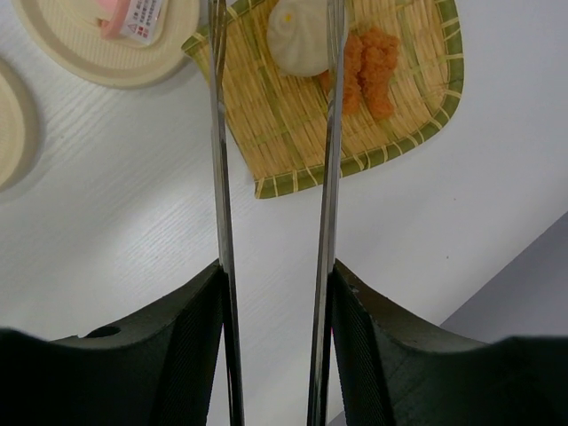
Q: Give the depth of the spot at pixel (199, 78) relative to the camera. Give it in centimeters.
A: About 27.1cm from the camera.
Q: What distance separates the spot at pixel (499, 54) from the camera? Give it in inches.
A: Its depth is about 13.4in.
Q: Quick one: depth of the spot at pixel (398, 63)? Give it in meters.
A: That's 0.302m.
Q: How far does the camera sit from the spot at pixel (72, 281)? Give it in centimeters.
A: I'd say 28.8cm.
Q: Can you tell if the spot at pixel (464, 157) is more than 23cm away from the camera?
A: yes
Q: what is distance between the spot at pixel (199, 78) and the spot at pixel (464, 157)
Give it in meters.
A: The distance is about 0.276m.
